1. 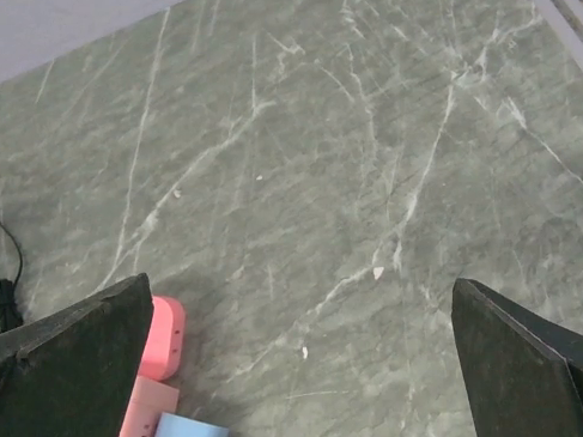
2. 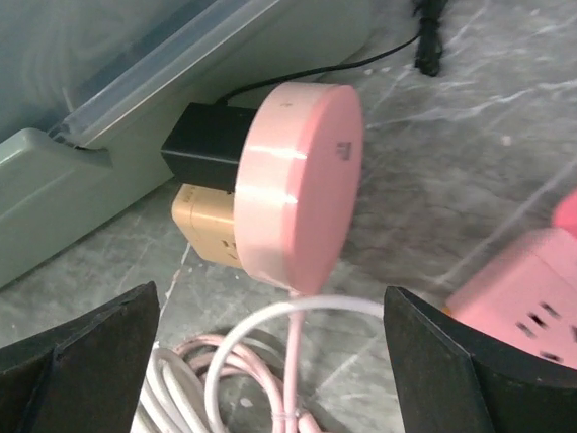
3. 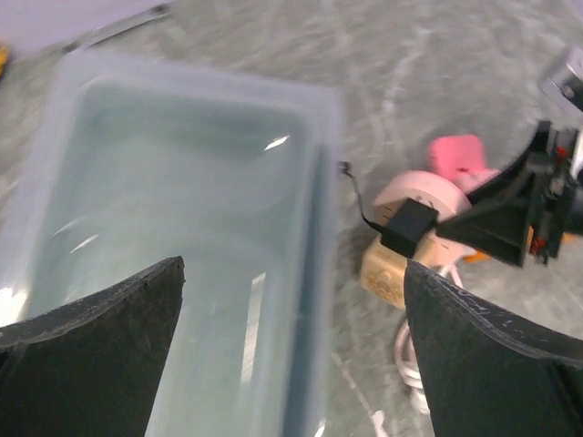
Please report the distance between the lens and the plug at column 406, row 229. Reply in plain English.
I'd estimate 0.352m.

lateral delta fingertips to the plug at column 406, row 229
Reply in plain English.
It comes to 0.092m right.

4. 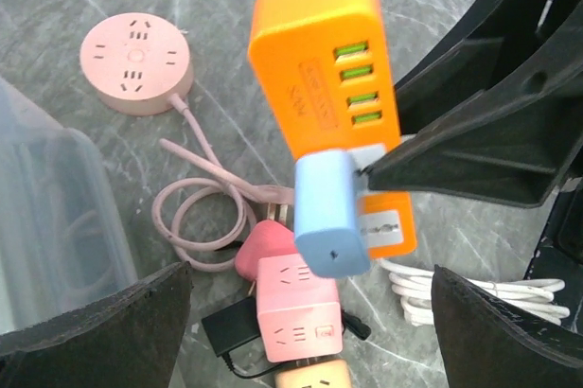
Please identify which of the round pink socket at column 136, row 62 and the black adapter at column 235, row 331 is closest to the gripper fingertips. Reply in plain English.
The answer is the black adapter.

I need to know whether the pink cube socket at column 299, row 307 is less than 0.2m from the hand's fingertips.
Yep.

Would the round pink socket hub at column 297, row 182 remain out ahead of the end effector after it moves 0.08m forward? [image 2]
Nope.

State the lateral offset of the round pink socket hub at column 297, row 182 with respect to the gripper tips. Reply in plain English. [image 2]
0.009m right to line up with the round pink socket hub at column 297, row 182.

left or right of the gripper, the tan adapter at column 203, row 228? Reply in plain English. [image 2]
Left for the tan adapter at column 203, row 228.

